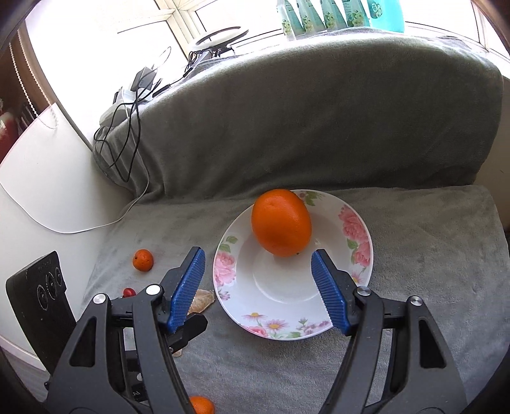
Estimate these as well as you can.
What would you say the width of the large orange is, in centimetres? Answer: Best guess: 6.6 centimetres.
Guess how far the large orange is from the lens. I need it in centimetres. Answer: It's 19.6 centimetres away.
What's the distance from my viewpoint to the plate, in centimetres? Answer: That's 17.7 centimetres.
